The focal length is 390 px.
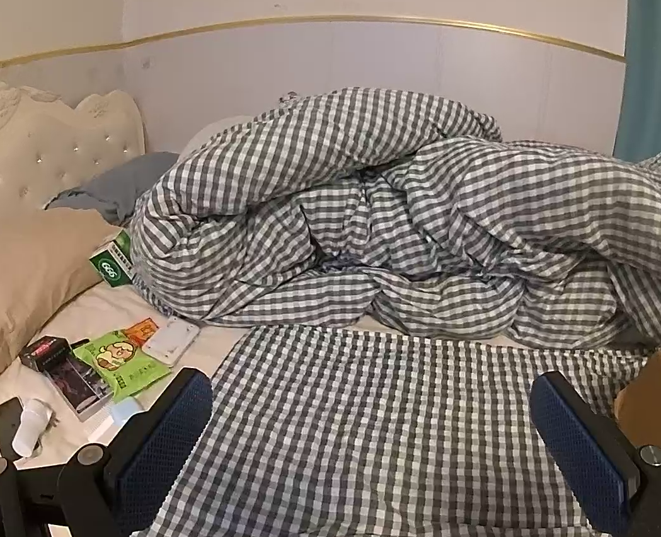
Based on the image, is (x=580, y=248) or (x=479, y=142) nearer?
(x=580, y=248)

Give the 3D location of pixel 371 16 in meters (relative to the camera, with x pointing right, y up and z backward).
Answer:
(0.122, 0.877, -1.148)

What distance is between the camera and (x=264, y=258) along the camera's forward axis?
626 millimetres

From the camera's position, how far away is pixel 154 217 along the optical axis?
504mm

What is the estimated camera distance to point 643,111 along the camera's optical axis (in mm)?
1066

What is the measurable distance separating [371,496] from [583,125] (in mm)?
1398

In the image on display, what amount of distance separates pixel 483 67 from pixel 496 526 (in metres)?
1.327

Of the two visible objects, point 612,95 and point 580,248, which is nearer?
point 580,248

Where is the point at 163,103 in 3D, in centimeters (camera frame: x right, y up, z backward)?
(-73.5, 70.0, -146.1)

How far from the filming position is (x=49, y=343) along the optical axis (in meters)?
0.538

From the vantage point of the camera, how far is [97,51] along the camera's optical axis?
123.4 centimetres

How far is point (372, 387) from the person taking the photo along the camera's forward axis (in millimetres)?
544

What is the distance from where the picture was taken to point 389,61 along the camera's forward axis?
3.994 feet

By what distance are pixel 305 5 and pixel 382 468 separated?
1.411 m

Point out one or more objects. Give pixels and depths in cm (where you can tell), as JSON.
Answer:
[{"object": "black box", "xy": [45, 352], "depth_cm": 51.7}, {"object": "white bottle", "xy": [28, 428]}, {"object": "white case", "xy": [171, 340], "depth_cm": 61.4}, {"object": "green snack packet", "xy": [123, 358], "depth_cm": 52.7}, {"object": "bunched checked duvet", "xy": [417, 222], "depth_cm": 58.7}, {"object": "tufted headboard", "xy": [7, 145]}]

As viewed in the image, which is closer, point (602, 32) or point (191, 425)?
point (191, 425)

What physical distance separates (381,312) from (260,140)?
0.345 m

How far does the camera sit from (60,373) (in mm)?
512
